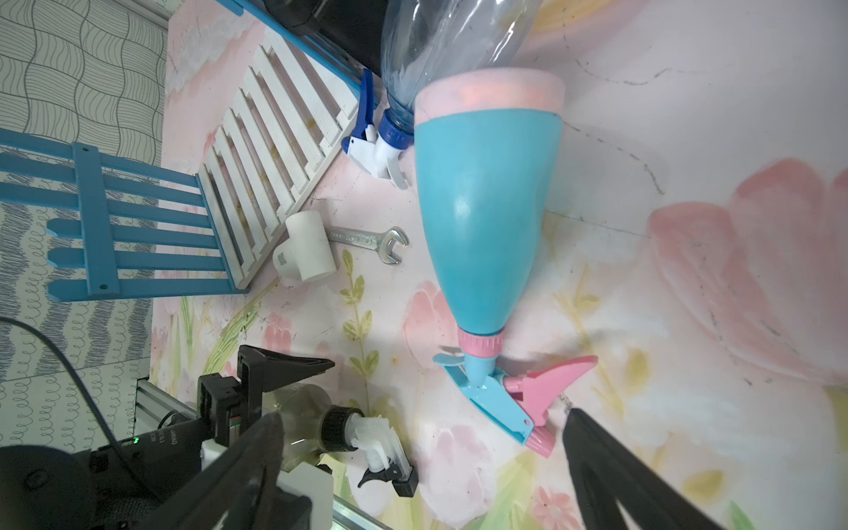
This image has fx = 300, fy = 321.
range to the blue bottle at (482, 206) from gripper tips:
99 millimeters
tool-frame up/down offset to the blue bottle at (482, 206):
Up 42 millimeters
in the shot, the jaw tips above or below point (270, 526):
Above
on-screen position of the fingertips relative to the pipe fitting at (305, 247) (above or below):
Below
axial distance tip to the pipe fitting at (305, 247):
197 millimeters
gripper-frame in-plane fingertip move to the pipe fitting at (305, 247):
Left 113 millimeters, then down 31 millimeters
